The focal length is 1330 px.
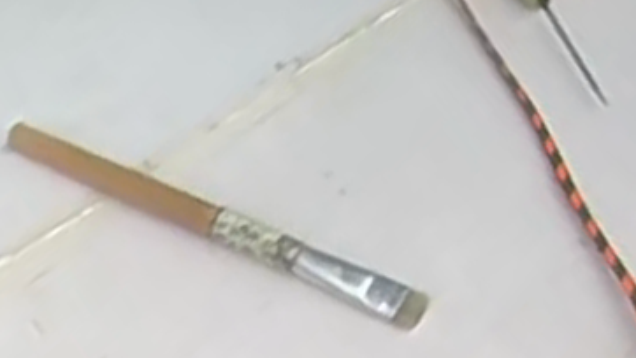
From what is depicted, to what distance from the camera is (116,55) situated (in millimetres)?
423

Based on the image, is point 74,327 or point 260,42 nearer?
point 74,327

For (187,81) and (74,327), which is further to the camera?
(187,81)

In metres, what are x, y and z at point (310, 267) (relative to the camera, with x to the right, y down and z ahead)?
(-0.002, 0.024, 0.355)

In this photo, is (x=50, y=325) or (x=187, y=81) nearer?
(x=50, y=325)

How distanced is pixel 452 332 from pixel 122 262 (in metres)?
0.091

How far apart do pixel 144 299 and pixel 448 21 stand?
14.3cm

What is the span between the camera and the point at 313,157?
391 millimetres

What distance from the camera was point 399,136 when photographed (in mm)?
396

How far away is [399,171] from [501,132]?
36 mm

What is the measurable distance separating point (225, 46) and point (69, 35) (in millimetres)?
49

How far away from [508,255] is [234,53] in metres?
0.118

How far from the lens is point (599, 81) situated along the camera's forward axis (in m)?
0.409

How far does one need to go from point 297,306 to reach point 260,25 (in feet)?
0.391

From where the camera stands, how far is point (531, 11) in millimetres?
430

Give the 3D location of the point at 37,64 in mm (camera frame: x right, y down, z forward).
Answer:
(-85, -35, 417)

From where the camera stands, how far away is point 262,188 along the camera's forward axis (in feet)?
1.259

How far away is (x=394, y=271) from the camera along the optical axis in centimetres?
36.2

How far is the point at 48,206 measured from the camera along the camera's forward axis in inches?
14.82

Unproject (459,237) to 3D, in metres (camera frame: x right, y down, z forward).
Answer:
(0.039, 0.016, 0.365)

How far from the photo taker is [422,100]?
409 millimetres
